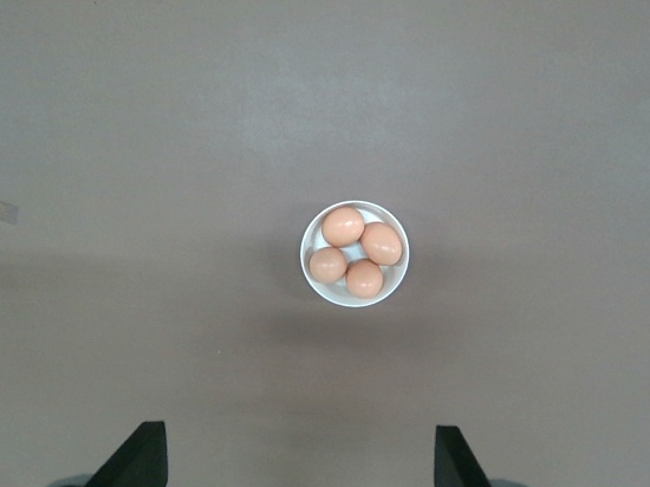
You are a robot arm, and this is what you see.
1. how far away is the egg located at (344, 225) from the camera in this shot
A) 25.8 cm
B) 49.6 cm
B) 49.6 cm
2. how far away is the white bowl from the camera in this shot
A) 146.2 cm
B) 245.5 cm
C) 87.1 cm
D) 51.9 cm
D) 51.9 cm
3. Judging by the image, how wide do you think the white bowl is?
A) 75.5 cm
B) 12.0 cm
C) 22.2 cm
D) 40.9 cm
B) 12.0 cm
4. How wide is the egg located at (344, 225), for grasping purposes?
A) 2.3 cm
B) 4.7 cm
B) 4.7 cm
